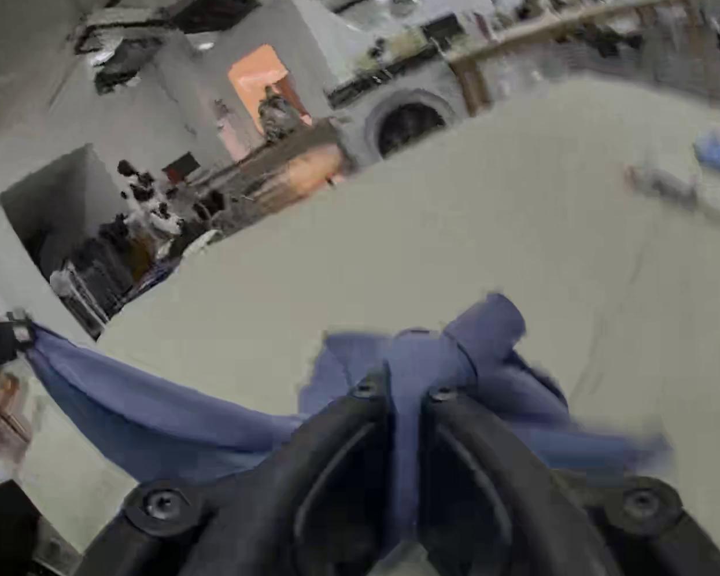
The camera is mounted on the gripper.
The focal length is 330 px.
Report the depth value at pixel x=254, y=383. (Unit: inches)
approx. 18.9in

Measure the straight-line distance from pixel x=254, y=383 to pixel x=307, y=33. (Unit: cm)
approx. 669.0cm

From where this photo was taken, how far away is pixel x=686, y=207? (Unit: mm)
approx. 259mm

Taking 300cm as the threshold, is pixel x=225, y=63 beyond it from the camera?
yes

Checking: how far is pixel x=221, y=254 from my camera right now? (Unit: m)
approx. 1.112m

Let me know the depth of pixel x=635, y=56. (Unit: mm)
approx. 2184mm

